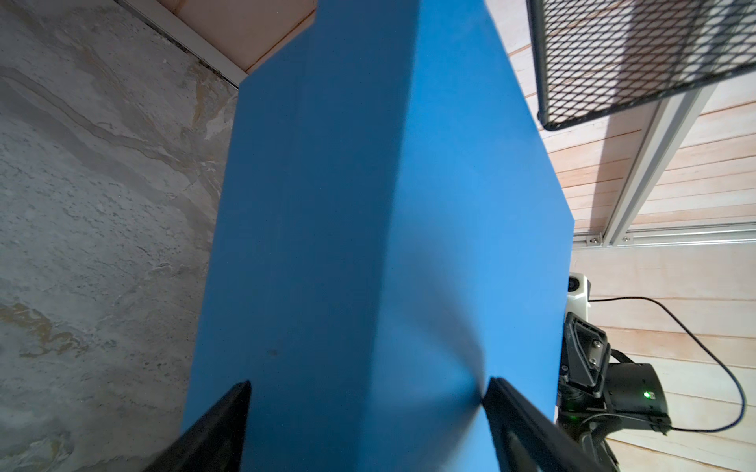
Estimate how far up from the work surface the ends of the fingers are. 0.201 metres
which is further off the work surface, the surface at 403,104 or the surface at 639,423 the surface at 639,423
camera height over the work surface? 0.261 metres
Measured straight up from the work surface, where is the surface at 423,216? 0.231 metres
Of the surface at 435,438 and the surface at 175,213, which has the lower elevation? the surface at 175,213
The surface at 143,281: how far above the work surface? 0.000 metres
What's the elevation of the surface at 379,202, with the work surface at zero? 0.226 metres
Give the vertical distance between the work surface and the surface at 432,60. 0.238 metres
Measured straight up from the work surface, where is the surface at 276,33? 0.059 metres
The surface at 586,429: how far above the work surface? 0.266 metres
